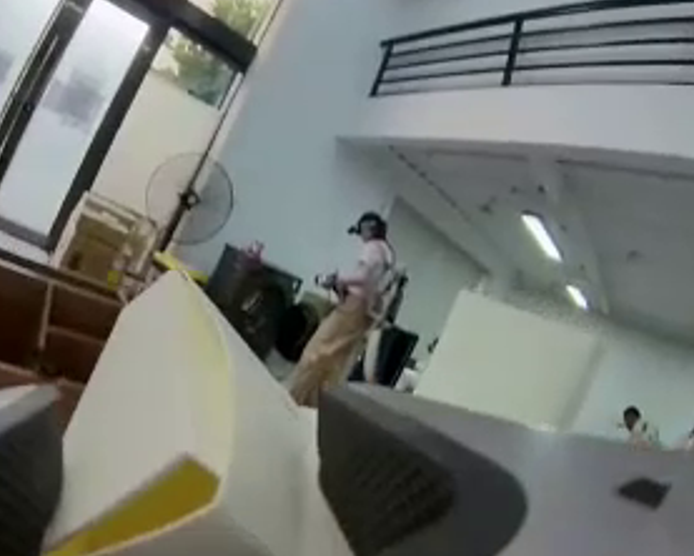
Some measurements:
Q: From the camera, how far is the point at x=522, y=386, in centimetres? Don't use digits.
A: Fifty-eight centimetres.
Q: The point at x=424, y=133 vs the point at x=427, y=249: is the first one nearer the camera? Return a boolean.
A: True
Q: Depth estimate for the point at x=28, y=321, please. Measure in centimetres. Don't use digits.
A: Twenty-eight centimetres.
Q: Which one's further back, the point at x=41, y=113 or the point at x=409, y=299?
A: The point at x=409, y=299.
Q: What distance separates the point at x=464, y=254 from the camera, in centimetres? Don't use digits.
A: Six hundred twenty-two centimetres.
